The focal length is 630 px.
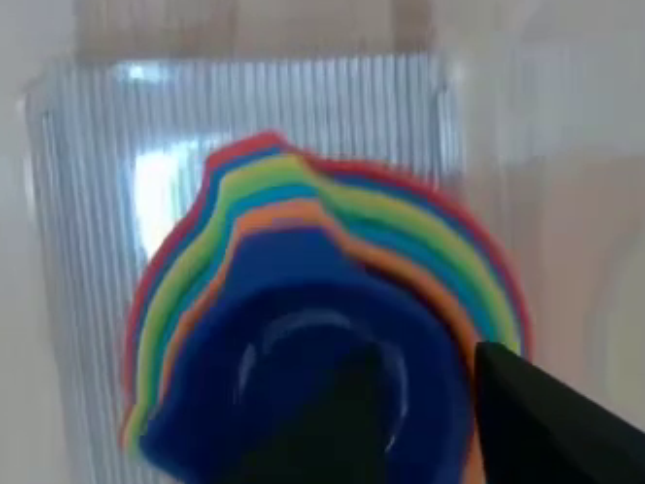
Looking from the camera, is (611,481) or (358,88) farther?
(358,88)

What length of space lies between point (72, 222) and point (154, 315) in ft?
0.266

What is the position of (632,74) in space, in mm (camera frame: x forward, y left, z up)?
(176, -90, 48)

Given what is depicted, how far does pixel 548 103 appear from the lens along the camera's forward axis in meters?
0.179

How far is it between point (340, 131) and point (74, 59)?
7.9 centimetres

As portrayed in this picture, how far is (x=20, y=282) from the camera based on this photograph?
0.642ft

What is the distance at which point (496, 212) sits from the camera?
182 millimetres

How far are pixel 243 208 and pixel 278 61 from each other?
0.255 feet

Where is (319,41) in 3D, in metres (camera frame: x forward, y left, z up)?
(0.182, 0.000, 0.057)

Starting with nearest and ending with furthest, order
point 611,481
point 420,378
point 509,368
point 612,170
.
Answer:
1. point 611,481
2. point 509,368
3. point 420,378
4. point 612,170

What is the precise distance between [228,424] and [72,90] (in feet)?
0.387

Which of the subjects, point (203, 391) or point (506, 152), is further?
point (506, 152)

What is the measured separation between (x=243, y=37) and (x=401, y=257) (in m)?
0.100

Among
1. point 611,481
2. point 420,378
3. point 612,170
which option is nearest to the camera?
point 611,481

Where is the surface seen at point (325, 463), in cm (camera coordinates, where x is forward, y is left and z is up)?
(6.4, 0.0, -2.3)

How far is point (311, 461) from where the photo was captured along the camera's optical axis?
0.065 m

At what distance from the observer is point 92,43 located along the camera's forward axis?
18.8cm

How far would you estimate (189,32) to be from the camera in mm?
185

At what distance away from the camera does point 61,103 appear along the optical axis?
0.190 m

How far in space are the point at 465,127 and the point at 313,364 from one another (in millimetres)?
95

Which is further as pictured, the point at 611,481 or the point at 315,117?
the point at 315,117

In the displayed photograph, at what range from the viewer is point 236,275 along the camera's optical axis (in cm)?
11.9

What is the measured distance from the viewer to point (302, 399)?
117 millimetres
